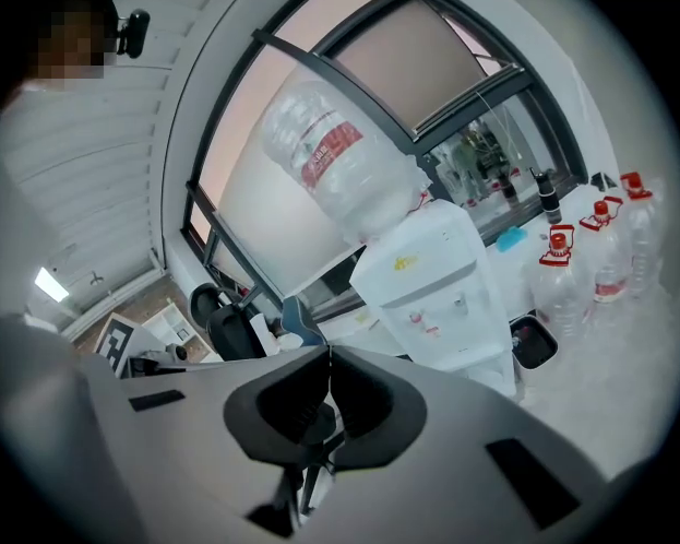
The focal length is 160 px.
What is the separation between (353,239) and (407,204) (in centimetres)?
16.9

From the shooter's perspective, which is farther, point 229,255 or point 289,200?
point 229,255

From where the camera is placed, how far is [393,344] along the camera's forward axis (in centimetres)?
98.1

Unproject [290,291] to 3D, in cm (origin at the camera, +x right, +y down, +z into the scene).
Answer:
(-53.1, 20.9, 173.3)

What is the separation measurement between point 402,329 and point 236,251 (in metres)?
1.835

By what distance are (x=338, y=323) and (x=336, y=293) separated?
19.21 inches

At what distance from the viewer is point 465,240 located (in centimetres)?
27.3

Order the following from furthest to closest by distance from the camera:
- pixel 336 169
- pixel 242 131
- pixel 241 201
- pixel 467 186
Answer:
1. pixel 241 201
2. pixel 242 131
3. pixel 467 186
4. pixel 336 169

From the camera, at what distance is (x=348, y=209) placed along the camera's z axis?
1.236 ft

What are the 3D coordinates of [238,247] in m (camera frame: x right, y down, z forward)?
(-1.143, -0.275, 1.663)

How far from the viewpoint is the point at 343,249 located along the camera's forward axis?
124.0cm

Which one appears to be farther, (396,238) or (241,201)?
(241,201)

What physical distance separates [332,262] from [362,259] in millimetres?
927

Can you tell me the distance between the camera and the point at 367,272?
37.9cm

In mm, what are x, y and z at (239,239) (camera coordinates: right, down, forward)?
(-1106, -354, 1624)

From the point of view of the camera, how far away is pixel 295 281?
162.4cm

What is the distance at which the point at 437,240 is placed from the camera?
29.2cm

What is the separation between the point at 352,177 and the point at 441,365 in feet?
2.009

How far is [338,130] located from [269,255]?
57.95 inches

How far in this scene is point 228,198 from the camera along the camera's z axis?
139.1 centimetres

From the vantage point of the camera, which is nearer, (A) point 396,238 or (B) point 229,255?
(A) point 396,238

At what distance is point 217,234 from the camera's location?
62.16 inches

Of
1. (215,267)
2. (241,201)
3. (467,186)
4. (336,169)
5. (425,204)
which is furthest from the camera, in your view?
(215,267)
